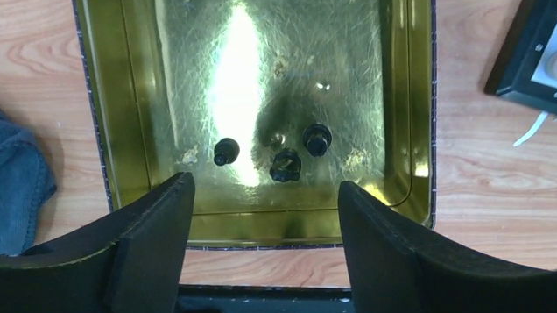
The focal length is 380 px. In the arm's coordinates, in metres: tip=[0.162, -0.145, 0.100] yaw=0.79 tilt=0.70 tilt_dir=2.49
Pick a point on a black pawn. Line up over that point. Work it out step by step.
Black pawn: at (317, 135)
Going straight down, the gripper lands at: (281, 144)
Gap right in the image ≈ 0.022 m
Gap up in the image ≈ 0.008 m
Image right, in the arm's axes = (cos(yaw), sin(yaw)) = (cos(0.79), sin(0.79)) = (0.704, 0.710)
Image up, in the arm's axes = (-sin(yaw), cos(yaw)) = (-0.710, 0.704)
Move = gap right * image right + gap up * image up = 0.022 * (0.704, 0.710) + 0.008 * (-0.710, 0.704) = (0.010, 0.021) m
Target = tip + move = (0.162, -0.145) + (0.010, 0.021) = (0.172, -0.124) m
Length of the move = sqrt(0.010^2 + 0.021^2) = 0.023 m
Lined up already (within 0.02 m)? 0.023 >= 0.02, so no
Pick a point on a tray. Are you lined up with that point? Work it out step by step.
Tray: at (255, 26)
Going straight down, the gripper lands at: (281, 144)
Gap right in the image ≈ -0.017 m
Gap up in the image ≈ 0.071 m
Image right, in the arm's axes = (cos(yaw), sin(yaw)) = (cos(0.79), sin(0.79)) = (0.704, 0.710)
Image up, in the arm's axes = (-sin(yaw), cos(yaw)) = (-0.710, 0.704)
Move = gap right * image right + gap up * image up = -0.017 * (0.704, 0.710) + 0.071 * (-0.710, 0.704) = (-0.062, 0.038) m
Target = tip + move = (0.162, -0.145) + (-0.062, 0.038) = (0.100, -0.107) m
Length of the move = sqrt((-0.062)^2 + 0.038^2) = 0.073 m
Lined up (within 0.02 m)? 0.073 >= 0.02, so no
